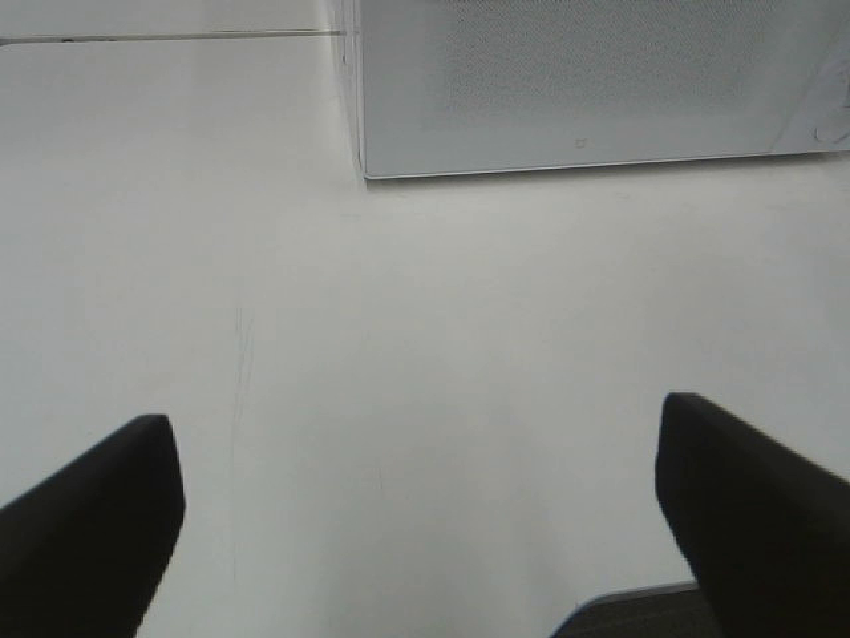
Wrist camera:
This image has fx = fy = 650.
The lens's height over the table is 14.2 in.
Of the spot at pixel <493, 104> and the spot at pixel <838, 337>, the spot at pixel <493, 104> is higher.
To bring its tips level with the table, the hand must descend 9.8 in.
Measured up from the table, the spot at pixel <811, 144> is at 1.0 in.
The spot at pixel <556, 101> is 3.2 in above the table.
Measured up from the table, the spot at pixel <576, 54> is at 4.6 in.
